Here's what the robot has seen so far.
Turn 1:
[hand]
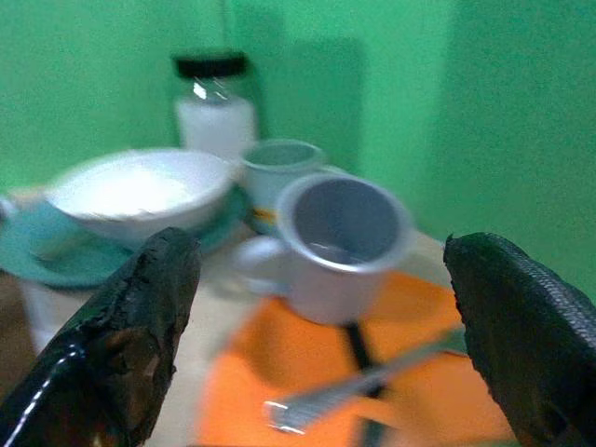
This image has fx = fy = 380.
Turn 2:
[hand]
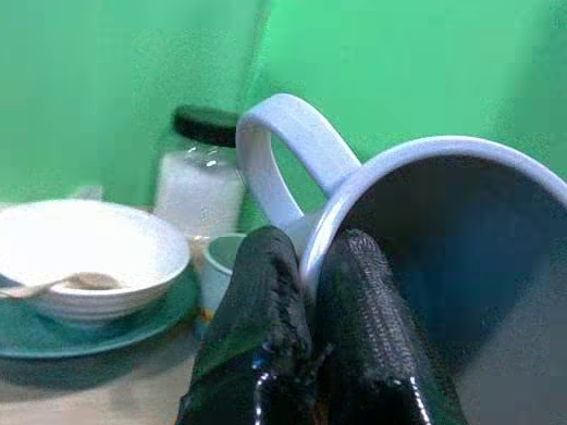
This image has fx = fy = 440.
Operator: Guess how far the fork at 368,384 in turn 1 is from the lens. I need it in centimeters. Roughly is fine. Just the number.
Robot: 23
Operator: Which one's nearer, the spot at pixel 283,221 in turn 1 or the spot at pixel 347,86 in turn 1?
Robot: spot at pixel 283,221 in turn 1
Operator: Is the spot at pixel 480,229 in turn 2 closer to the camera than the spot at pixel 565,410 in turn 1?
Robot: no
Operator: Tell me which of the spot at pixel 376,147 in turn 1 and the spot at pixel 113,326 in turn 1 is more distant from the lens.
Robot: spot at pixel 376,147 in turn 1
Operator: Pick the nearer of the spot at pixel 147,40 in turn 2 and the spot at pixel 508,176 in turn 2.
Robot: spot at pixel 508,176 in turn 2
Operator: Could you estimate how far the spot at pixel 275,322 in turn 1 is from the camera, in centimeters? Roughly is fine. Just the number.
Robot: 27
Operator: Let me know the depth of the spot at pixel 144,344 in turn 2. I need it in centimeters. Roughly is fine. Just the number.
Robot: 35
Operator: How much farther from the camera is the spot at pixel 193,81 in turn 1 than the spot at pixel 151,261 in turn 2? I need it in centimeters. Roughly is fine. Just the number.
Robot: 6
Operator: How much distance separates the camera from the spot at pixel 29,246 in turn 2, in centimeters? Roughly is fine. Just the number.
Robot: 37
